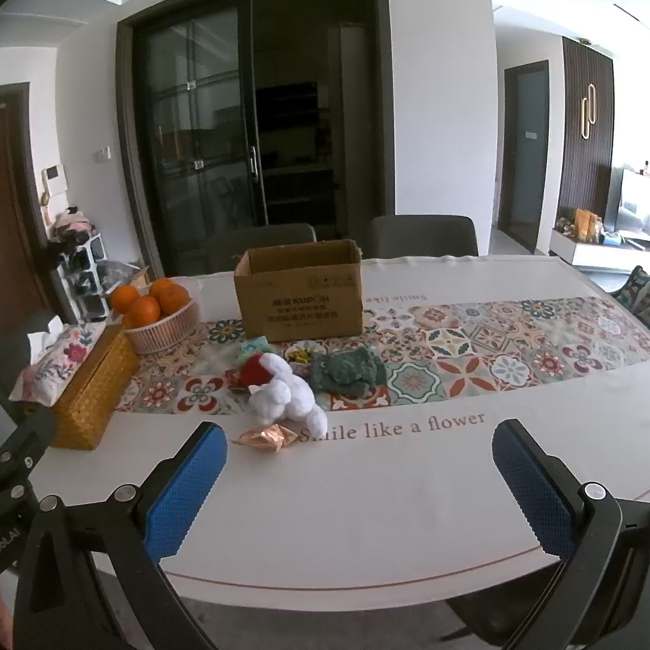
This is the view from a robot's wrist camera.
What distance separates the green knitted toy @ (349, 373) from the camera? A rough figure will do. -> 50 centimetres
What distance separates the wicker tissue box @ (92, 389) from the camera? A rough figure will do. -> 41 centimetres
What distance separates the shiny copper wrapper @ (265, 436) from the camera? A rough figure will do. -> 39 centimetres
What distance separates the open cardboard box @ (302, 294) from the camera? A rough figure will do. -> 57 centimetres
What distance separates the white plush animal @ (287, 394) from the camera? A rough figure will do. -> 43 centimetres
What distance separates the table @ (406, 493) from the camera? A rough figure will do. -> 36 centimetres
